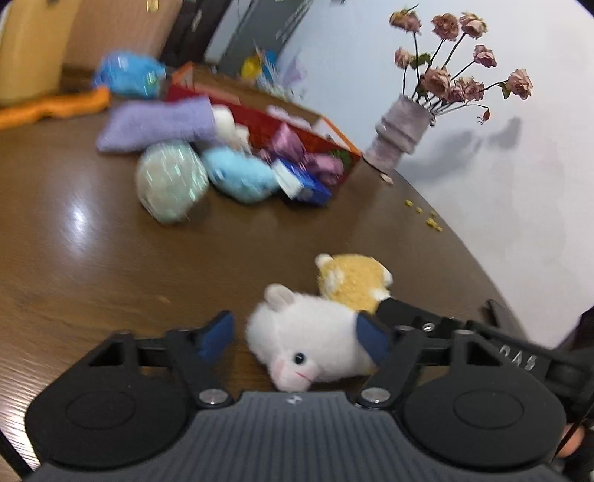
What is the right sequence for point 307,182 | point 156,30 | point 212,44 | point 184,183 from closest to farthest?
point 184,183, point 307,182, point 156,30, point 212,44

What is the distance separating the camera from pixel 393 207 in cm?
57.0

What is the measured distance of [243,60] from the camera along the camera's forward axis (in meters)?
2.502

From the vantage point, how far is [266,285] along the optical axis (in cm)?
22.4

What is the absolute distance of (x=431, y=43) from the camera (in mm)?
853

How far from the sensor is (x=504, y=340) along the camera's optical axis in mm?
101

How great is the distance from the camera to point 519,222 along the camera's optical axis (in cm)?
56.4

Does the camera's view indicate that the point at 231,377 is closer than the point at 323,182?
Yes

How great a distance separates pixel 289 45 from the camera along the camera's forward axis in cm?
234.7

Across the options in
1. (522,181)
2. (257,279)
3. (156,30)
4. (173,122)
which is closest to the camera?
(257,279)

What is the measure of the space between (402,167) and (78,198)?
1.026m

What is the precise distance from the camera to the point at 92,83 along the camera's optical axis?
0.315 meters

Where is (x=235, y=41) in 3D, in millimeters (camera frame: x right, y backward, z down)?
(-643, -2317, -2203)

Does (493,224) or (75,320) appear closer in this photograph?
(75,320)

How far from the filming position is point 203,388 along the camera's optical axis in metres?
0.062

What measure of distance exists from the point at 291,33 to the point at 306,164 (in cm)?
296.8

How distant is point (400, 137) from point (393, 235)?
1.342ft

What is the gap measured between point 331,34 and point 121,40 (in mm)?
1862

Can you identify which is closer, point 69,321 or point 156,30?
point 69,321

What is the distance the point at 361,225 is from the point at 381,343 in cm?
31.4

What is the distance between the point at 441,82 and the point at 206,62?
4.534 metres

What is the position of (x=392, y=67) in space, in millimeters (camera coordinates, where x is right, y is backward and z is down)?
(470, -1086, -880)

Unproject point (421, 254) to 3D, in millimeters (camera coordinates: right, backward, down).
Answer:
(220, -453, 13)
